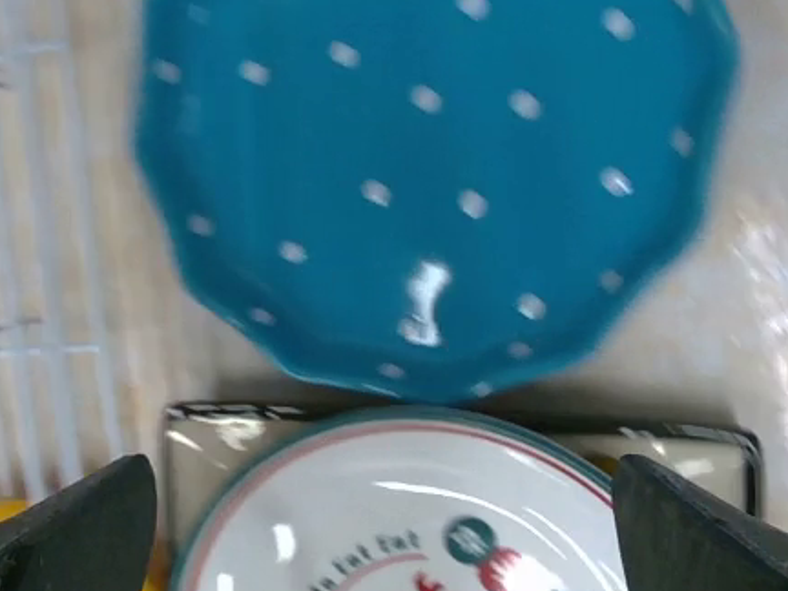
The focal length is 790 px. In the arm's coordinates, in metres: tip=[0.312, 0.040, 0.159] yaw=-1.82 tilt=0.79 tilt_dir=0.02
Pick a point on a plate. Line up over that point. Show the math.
Plate: at (435, 82)
Where the gripper would land: (481, 385)
Gap right in the image ≈ -0.018 m
Gap up in the image ≈ 0.100 m
Image right, in the arm's axes = (cos(yaw), sin(yaw)) = (cos(-1.82), sin(-1.82)) = (-0.247, -0.969)
Image up, in the arm's axes = (-sin(yaw), cos(yaw)) = (0.969, -0.247)
Move = gap right × image right + gap up × image up = -0.018 × (-0.247, -0.969) + 0.100 × (0.969, -0.247) = (0.101, -0.007) m
New position = tip + move = (0.312, 0.040) + (0.101, -0.007) = (0.413, 0.033) m
Length of the move = √(0.101² + (-0.007)²) = 0.101 m
Already lined up (within 0.02 m)? 0.101 ≥ 0.02, so no
